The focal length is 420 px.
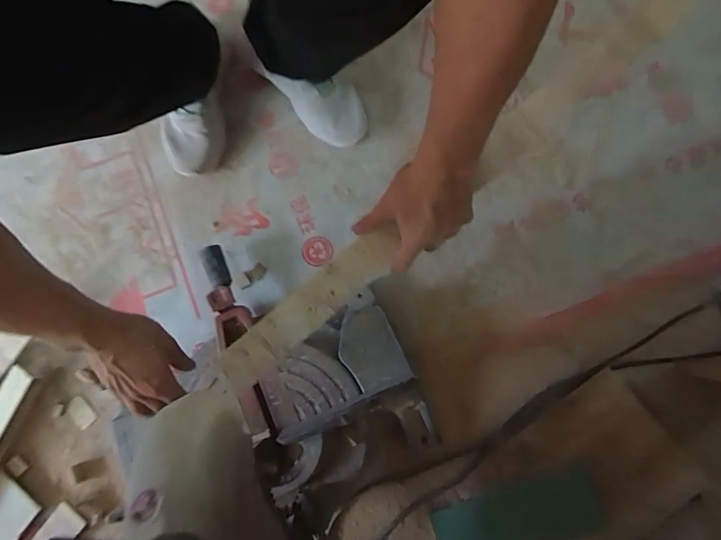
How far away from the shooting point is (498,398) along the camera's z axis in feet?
2.21

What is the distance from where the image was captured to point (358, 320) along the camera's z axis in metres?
0.64

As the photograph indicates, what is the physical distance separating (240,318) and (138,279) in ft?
0.71

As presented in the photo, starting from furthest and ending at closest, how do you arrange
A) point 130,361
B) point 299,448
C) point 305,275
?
point 305,275, point 299,448, point 130,361

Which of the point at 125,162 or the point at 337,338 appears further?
the point at 125,162

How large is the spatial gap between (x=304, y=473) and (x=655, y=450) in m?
0.51

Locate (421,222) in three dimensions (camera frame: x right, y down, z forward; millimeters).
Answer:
(65, -51, 443)

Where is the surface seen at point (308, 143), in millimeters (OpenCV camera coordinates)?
(-94, -228, 746)

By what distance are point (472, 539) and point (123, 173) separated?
2.754ft

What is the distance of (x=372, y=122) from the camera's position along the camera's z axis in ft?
2.47

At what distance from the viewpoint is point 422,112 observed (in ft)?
2.45

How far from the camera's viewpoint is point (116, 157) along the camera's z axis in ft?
2.43

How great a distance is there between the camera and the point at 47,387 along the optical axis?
66.9 cm

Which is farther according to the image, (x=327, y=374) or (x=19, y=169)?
(x=19, y=169)

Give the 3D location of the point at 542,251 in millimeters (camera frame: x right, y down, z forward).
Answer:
(318, -33, 724)

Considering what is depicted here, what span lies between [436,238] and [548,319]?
35.2cm

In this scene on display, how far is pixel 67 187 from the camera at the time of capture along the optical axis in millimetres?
731

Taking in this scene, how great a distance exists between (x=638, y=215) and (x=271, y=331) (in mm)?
668

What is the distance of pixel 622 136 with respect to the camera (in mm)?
771

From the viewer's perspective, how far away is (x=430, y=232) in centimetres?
45.5

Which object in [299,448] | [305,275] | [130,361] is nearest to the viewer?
[130,361]

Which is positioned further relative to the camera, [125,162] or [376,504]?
[125,162]

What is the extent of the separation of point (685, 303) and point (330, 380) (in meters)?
0.58
